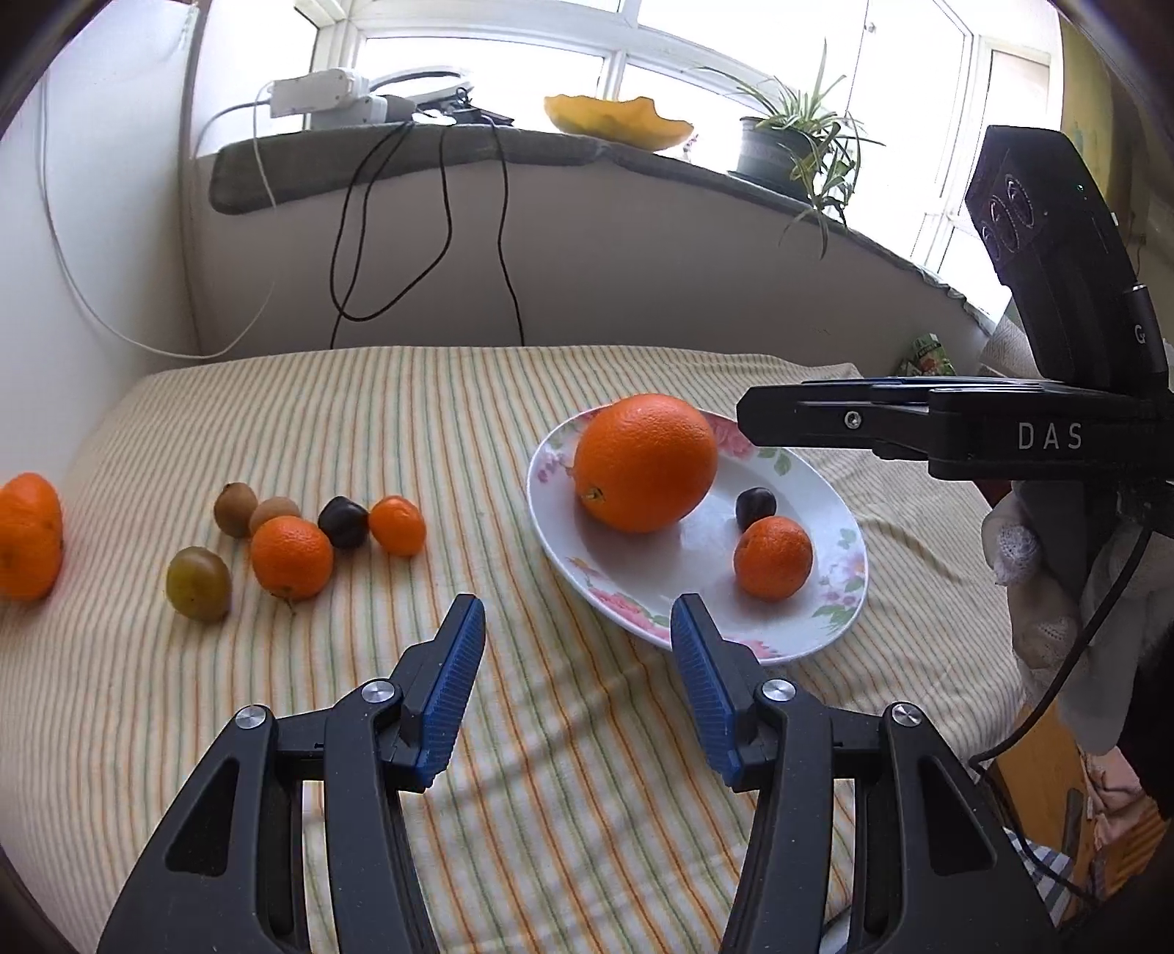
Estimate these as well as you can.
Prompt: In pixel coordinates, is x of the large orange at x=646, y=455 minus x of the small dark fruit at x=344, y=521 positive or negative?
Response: positive

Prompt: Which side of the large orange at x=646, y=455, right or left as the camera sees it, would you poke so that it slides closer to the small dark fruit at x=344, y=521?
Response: right

